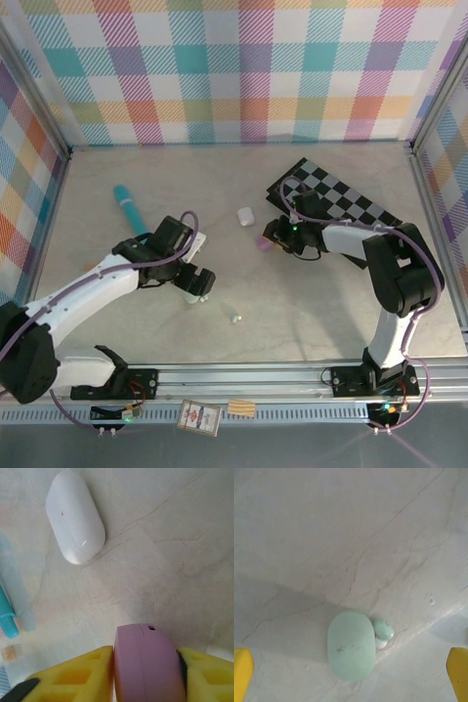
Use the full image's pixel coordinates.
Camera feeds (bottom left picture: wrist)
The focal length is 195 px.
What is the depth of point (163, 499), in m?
0.10
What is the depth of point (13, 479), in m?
0.23
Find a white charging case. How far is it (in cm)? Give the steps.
Position in the image: (75, 515)
Endpoints: (57, 475), (90, 559)
Size in pixels = √((90 - 57)² + (559 - 475)²) = 90 px
Real size ≈ 5.9 cm
Depth = focal length · real size / size in pixels = 195 · 5.9 / 90 = 12.8 cm
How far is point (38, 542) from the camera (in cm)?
21.7
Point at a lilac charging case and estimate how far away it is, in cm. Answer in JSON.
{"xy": [148, 662], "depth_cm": 7.4}
